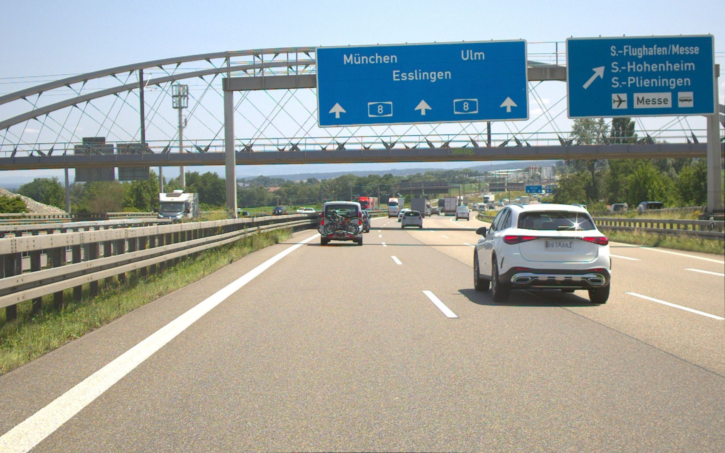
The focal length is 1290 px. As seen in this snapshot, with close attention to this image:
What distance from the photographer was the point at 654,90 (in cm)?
5658

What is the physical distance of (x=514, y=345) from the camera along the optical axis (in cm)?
1500

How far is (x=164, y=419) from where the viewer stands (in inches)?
375

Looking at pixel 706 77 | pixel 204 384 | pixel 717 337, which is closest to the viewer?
pixel 204 384

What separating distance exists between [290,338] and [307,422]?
6.20 meters

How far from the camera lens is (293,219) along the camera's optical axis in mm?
76812

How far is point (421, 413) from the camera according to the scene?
32.3 feet

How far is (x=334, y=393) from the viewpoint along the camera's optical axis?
10899mm

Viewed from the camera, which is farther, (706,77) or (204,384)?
(706,77)

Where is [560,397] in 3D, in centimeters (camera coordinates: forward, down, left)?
(1076, 145, -167)

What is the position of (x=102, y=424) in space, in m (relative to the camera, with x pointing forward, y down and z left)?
(9.22, 1.44, 1.83)

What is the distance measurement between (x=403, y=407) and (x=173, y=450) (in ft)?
8.18

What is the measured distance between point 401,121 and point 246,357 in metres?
43.7

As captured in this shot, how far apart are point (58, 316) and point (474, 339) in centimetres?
588

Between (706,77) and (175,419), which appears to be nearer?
(175,419)

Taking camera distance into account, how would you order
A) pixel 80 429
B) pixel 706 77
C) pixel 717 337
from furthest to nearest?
pixel 706 77 > pixel 717 337 > pixel 80 429

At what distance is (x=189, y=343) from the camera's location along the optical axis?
1484 cm

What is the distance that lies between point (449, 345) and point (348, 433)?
603 centimetres

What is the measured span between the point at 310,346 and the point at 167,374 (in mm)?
2872

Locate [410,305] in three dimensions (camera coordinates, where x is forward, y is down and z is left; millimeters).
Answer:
(21114, 1359, -818)

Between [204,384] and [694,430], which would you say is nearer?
[694,430]

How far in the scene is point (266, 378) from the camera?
38.8 ft

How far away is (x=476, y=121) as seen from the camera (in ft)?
186
